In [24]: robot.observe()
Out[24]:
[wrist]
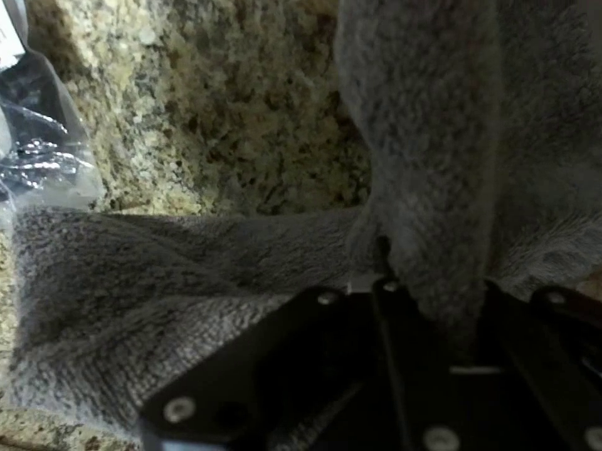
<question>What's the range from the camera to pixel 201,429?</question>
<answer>~8.2 cm</answer>
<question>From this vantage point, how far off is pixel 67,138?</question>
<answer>~28.9 cm</answer>
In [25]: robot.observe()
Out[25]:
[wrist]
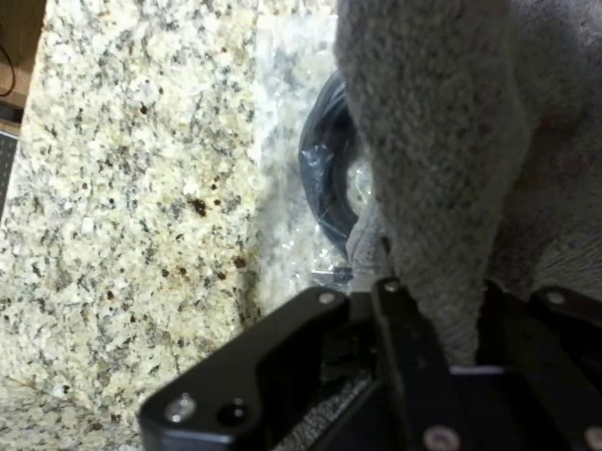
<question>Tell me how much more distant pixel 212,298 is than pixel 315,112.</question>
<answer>~4.0 cm</answer>
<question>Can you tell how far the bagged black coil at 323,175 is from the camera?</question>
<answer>~25.4 cm</answer>
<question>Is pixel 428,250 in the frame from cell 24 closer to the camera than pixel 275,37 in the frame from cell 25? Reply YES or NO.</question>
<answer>YES</answer>
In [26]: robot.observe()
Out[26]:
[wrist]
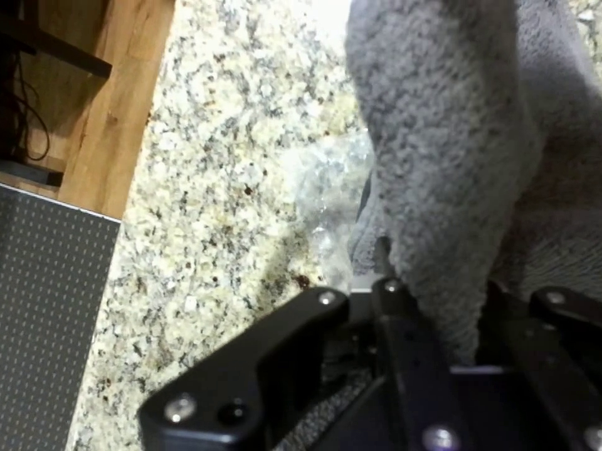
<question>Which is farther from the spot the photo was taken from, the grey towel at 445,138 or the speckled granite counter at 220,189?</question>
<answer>The speckled granite counter</answer>
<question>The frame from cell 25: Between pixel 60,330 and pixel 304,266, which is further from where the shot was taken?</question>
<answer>Pixel 60,330</answer>
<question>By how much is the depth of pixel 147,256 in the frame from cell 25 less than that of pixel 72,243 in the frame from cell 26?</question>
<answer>101.2 cm</answer>
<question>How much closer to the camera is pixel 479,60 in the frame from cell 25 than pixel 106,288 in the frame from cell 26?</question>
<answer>21.9 cm</answer>
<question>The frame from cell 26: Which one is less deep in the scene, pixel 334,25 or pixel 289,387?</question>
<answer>Pixel 289,387</answer>
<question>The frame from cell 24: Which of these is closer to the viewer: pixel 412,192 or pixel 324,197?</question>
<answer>Pixel 412,192</answer>
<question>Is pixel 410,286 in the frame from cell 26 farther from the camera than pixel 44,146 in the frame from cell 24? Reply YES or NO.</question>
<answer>NO</answer>
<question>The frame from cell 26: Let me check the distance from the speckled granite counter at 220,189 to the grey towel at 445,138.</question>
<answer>~21.2 cm</answer>
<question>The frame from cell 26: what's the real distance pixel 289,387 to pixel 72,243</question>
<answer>~135.5 cm</answer>
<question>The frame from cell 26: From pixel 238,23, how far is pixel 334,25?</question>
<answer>~6.2 cm</answer>
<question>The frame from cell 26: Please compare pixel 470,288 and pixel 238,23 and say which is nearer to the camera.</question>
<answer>Pixel 470,288</answer>
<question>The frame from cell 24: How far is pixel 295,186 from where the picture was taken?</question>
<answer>~29.5 cm</answer>
